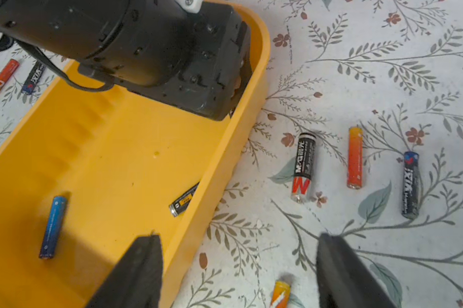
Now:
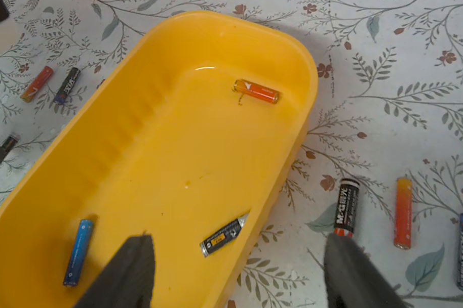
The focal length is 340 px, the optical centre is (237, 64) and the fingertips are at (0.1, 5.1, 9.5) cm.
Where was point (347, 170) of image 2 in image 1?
[305, 126]
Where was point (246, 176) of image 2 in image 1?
[212, 141]
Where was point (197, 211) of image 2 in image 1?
[166, 178]
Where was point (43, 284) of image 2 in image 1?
[20, 259]
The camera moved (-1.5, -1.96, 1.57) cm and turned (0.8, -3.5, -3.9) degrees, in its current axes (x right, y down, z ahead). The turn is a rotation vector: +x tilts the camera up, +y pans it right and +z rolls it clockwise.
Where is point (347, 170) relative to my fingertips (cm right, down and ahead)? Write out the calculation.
In image 1: (305, 126)
Lens distortion: small, but non-square pixels can throw off triangulation
Depth ≈ 26.6 cm
Right of the camera ≈ 8.6 cm
Down from the camera ≈ 7.7 cm
From the fingertips = (right, down, depth) - fingertips = (8.6, 7.7, 26.6) - (0.1, 5.1, 9.5) = (8.5, 2.6, 17.1) cm
Would closing now pinch that exact spot? no
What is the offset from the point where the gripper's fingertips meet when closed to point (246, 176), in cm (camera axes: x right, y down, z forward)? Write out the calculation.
In image 1: (212, 141)
Lens distortion: small, but non-square pixels can throw off triangulation
Depth ≈ 27.9 cm
Right of the camera ≈ 0.7 cm
Down from the camera ≈ 8.6 cm
From the fingertips = (right, down, depth) - fingertips = (0.7, 8.6, 27.9) - (0.1, 5.1, 9.5) = (0.6, 3.5, 18.4) cm
Would closing now pinch that exact spot? no
